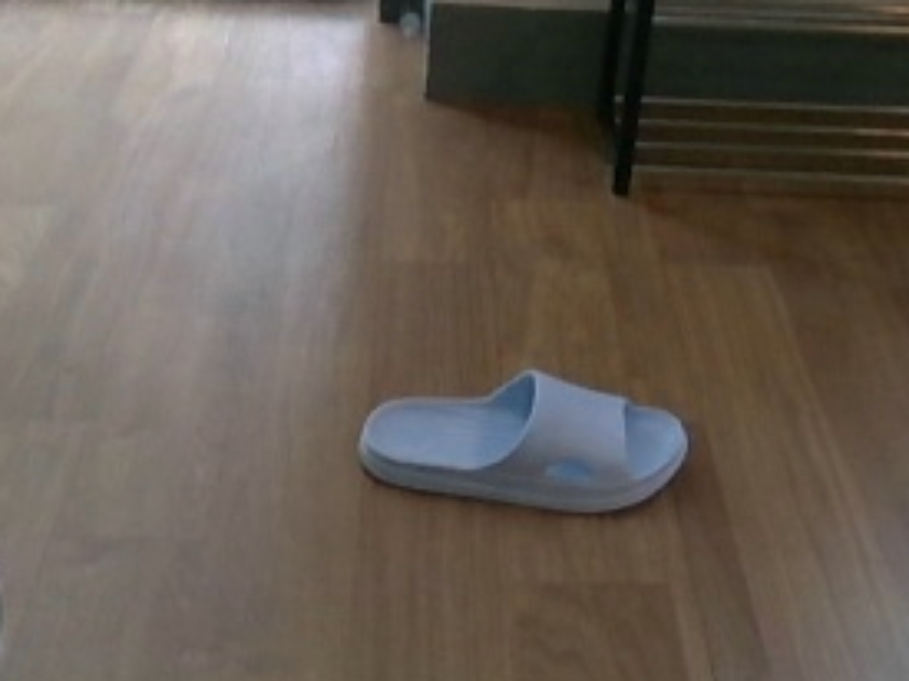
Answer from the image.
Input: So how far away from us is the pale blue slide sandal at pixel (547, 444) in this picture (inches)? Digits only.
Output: 33.8
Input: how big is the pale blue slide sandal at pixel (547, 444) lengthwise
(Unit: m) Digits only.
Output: 0.212
